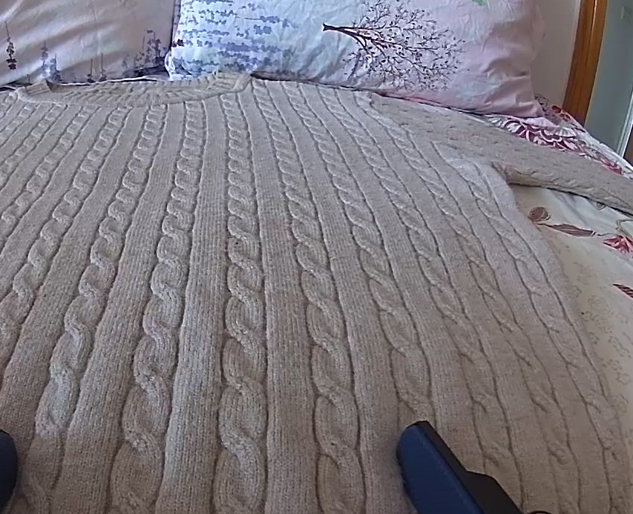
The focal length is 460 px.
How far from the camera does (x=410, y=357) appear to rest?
5.41 inches

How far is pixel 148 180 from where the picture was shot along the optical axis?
217 millimetres

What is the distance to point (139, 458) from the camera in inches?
3.74

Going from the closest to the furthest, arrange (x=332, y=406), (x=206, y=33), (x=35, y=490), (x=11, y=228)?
(x=35, y=490) → (x=332, y=406) → (x=11, y=228) → (x=206, y=33)

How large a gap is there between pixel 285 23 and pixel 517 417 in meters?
0.396

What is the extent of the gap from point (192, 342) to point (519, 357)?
4.31 inches

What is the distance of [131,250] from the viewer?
6.35 inches

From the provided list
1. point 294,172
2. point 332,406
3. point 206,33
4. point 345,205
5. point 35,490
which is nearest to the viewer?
point 35,490

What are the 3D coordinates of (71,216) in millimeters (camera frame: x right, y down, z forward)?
(-106, -20, 180)

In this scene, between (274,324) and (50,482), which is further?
(274,324)

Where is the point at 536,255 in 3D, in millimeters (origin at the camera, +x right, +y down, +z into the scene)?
(104, -3, 197)

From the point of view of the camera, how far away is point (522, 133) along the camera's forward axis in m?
0.440

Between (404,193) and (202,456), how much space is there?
0.174 meters

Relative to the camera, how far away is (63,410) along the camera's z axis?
101 millimetres

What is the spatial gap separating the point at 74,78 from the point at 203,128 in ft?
0.739

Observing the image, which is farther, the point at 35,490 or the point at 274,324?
the point at 274,324

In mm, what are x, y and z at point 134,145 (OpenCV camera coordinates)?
(-109, -71, 261)

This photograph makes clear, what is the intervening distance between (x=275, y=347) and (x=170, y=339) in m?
0.031

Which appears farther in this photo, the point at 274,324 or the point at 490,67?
the point at 490,67

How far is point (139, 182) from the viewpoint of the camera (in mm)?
217

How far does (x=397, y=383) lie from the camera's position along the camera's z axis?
12.9 centimetres

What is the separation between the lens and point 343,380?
126mm

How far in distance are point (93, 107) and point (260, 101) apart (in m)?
0.137
